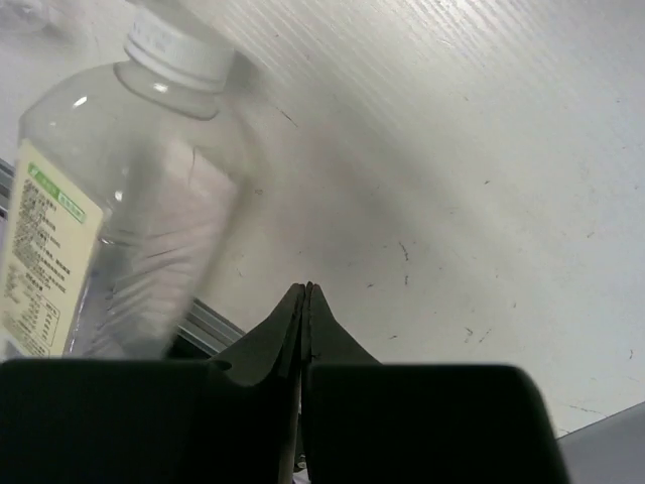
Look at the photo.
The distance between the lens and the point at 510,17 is 18.8 centimeters.
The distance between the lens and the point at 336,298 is 28.9 centimeters.
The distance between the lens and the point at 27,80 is 23.3 centimeters.
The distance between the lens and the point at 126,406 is 3.1 centimeters.
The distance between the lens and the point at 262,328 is 9.8 centimeters.
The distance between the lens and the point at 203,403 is 3.3 centimeters.
